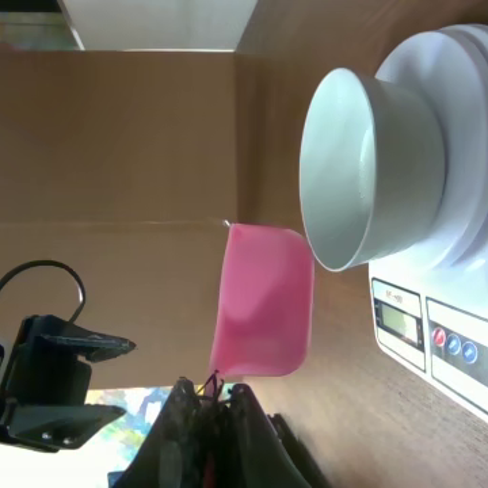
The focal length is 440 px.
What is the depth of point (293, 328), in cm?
10.7
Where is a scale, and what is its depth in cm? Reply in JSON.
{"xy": [456, 289], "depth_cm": 25.1}
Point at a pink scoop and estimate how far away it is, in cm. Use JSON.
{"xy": [266, 285], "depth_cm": 11.0}
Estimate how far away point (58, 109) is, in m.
1.034
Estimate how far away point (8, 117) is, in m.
1.022
